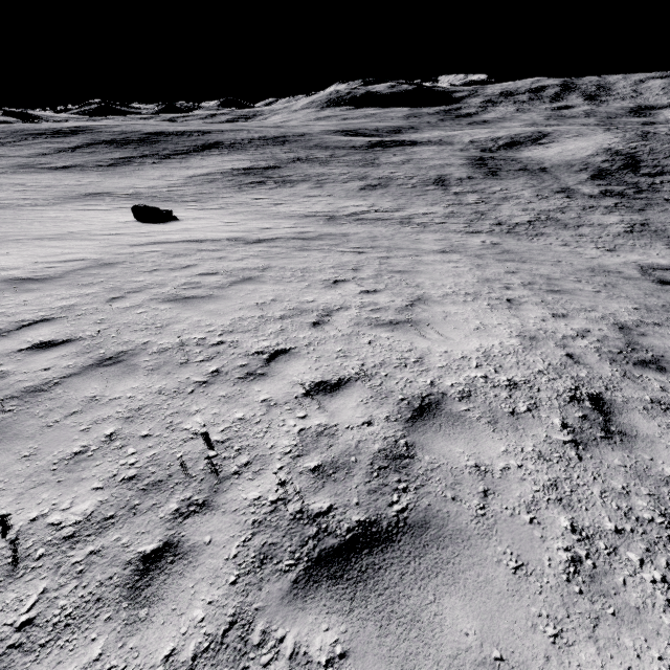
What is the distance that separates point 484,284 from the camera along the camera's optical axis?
904 centimetres

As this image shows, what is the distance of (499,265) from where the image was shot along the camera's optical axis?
1184 centimetres

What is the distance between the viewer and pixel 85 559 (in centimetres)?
226

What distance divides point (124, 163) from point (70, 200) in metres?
26.4

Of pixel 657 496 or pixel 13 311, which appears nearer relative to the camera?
pixel 657 496

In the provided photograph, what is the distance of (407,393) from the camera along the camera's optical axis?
404cm

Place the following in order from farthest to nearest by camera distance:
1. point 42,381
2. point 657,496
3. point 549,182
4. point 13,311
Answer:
1. point 549,182
2. point 13,311
3. point 42,381
4. point 657,496

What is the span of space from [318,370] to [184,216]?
18.6 m

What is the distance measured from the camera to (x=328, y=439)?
3.32m

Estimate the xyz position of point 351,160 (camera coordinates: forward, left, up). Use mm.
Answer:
(47156, -2284, 24536)

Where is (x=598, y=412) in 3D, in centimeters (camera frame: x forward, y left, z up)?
(389, -306, -91)

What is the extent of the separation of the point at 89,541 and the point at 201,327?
3.61 meters

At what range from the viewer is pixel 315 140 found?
6200cm

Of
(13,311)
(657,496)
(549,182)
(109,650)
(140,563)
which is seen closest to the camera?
(109,650)

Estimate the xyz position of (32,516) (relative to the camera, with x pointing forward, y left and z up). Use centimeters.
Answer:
(251, 226, -136)

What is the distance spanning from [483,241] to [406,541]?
1673cm

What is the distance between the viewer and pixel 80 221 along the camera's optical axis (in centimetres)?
1612

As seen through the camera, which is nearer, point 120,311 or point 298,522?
point 298,522

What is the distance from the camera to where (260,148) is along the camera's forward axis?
2210 inches

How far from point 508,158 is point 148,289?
2184 inches

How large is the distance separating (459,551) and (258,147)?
6543 cm

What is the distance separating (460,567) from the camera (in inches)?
90.4

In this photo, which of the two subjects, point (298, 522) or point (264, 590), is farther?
point (298, 522)
